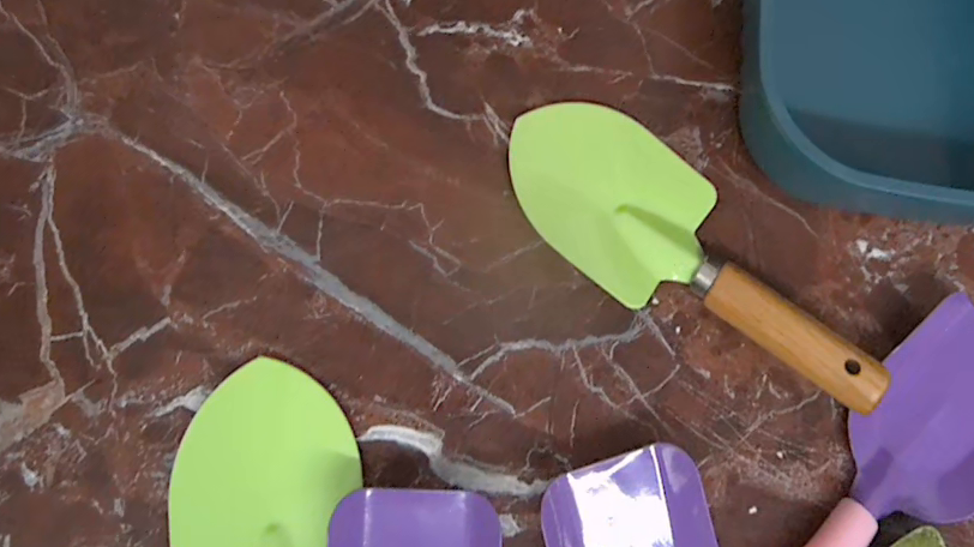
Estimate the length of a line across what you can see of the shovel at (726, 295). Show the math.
Actual size ≈ 19.2 cm
Edges: (518, 119), (865, 413)
Apparent size = √((865 − 518)² + (413 − 119)²) = 455 px
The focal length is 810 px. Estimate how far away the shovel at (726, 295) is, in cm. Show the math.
Distance from the camera = focal length × actual size / apparent size = 810 × 19.2 / 455 = 34.2 cm
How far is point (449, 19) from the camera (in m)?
0.399
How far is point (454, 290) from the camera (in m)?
0.361
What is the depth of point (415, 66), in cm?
39.0
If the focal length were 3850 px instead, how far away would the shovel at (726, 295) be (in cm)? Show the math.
Distance from the camera = focal length × actual size / apparent size = 3850 × 19.2 / 455 = 162.5 cm
